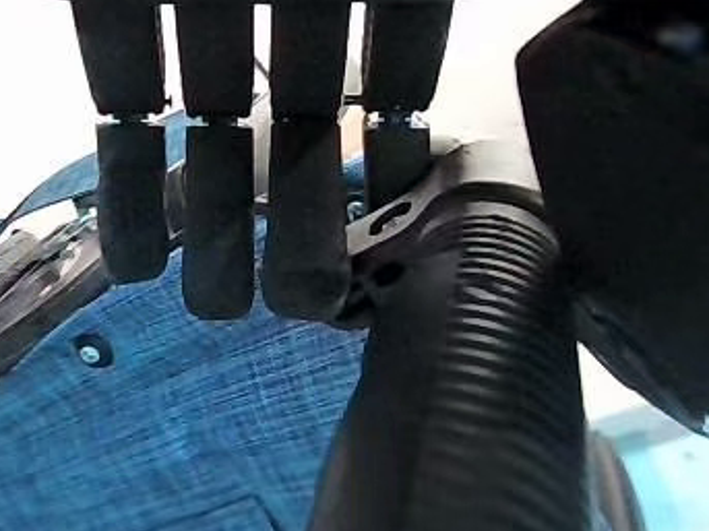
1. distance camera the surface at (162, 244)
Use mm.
Somewhere near 129mm.
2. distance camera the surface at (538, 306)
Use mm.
Somewhere near 73mm.
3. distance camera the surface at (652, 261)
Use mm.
Somewhere near 73mm.
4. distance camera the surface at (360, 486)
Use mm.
Somewhere near 54mm.
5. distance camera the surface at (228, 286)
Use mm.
Somewhere near 123mm.
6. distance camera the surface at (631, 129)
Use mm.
Somewhere near 65mm.
